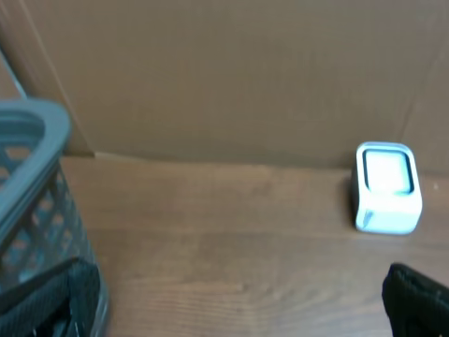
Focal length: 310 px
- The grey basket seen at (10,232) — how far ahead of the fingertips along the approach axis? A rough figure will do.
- 8cm
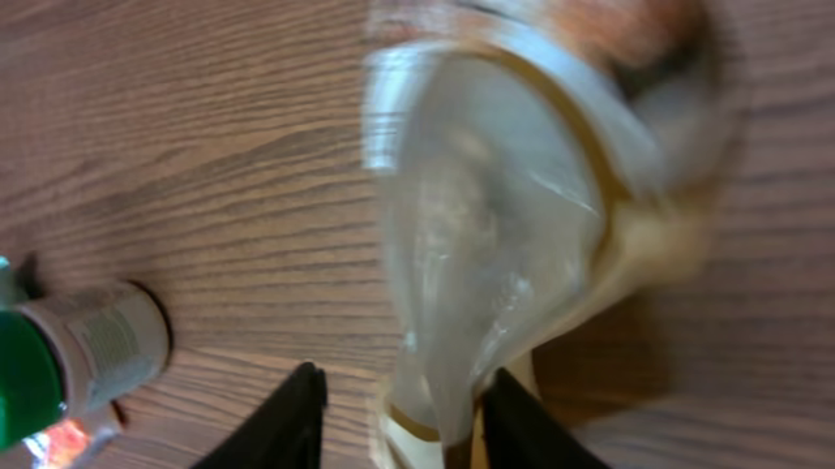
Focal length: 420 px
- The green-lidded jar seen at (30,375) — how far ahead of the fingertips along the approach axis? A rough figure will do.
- 8cm
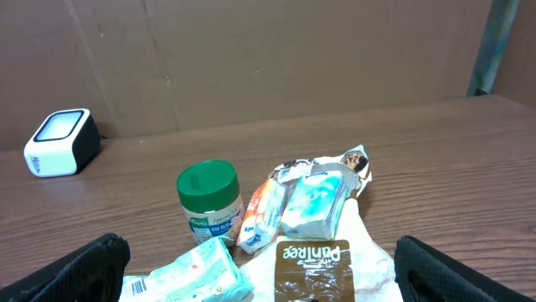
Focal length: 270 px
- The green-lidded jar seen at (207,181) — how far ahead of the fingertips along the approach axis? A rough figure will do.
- 17cm
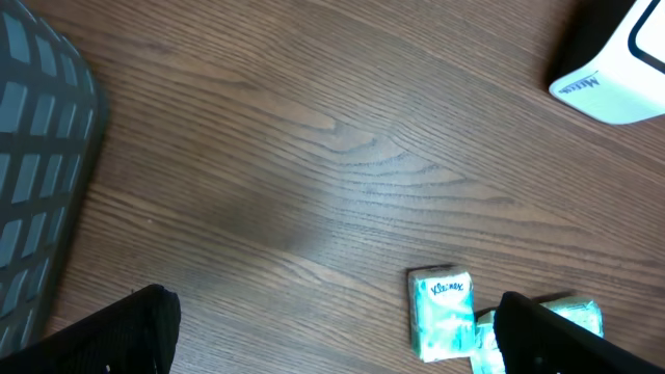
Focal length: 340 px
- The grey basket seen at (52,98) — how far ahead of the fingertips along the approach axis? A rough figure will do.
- 11cm
